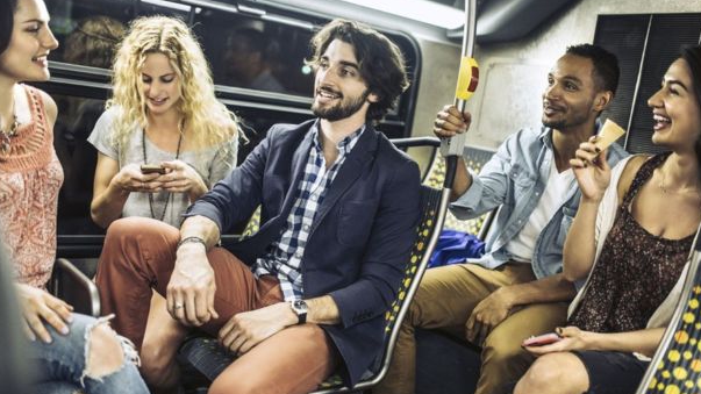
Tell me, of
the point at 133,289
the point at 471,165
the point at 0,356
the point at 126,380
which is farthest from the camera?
the point at 471,165

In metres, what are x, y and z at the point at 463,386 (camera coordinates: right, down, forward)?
(0.51, 0.86, 3.06)

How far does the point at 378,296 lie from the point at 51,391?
1032 millimetres

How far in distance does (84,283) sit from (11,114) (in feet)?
2.09

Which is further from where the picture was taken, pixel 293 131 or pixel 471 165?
pixel 471 165

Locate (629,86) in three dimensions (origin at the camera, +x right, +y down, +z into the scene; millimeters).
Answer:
(1642, -650, 3954)

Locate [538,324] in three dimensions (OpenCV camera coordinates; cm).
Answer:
(76, 52, 273)

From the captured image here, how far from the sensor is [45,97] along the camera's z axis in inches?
91.1

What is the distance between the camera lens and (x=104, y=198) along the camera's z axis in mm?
2713

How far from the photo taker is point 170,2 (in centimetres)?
350

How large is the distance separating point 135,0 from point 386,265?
207 cm

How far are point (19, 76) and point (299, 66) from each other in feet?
7.72

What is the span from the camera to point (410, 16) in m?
4.25

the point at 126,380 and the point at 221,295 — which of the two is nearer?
the point at 126,380

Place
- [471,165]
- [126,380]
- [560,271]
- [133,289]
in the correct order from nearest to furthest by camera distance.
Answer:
[126,380], [133,289], [560,271], [471,165]

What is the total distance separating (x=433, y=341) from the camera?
314 centimetres

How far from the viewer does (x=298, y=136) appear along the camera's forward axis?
8.63 feet

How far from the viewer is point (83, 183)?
344 cm

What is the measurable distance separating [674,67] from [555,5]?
189cm

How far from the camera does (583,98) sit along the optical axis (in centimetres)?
314

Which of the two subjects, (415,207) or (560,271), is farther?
(560,271)

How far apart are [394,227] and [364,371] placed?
0.50m

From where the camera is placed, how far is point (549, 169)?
314cm
